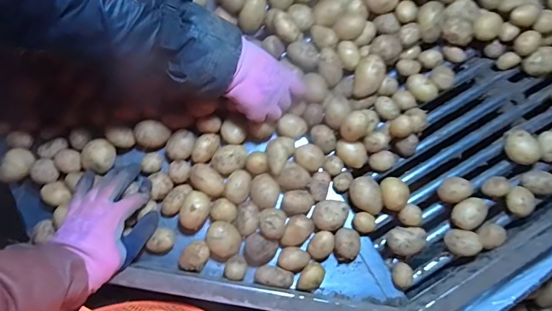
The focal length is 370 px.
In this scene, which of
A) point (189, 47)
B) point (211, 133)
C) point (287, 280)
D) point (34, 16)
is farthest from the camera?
point (211, 133)

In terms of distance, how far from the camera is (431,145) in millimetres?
595

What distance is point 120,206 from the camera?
0.502 m

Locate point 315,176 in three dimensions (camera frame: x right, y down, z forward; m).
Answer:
(0.059, 0.032, 0.555)

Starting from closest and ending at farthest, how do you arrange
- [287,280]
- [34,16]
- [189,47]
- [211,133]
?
1. [34,16]
2. [189,47]
3. [287,280]
4. [211,133]

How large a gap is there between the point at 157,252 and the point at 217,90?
25.6cm

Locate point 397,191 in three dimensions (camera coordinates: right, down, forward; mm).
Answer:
(177, 52, 542)

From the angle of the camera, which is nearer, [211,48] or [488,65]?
[211,48]

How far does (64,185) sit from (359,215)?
17.36 inches

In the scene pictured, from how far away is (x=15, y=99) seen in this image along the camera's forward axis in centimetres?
60.9

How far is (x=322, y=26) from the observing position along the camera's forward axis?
599 millimetres

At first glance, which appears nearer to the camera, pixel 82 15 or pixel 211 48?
pixel 82 15

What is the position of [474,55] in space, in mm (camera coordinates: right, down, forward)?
(334, -168, 629)

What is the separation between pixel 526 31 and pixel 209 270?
0.605 metres

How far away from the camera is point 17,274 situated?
381 mm

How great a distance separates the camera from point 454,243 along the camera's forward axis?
1.749 ft

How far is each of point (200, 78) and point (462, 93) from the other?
432mm

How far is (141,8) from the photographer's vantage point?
0.399 metres

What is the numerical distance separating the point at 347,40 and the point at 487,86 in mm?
247

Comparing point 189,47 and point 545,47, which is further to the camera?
point 545,47

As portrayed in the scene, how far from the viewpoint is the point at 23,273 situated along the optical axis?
38.5cm

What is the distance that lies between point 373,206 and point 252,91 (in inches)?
9.21

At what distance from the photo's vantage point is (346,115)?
0.553 metres
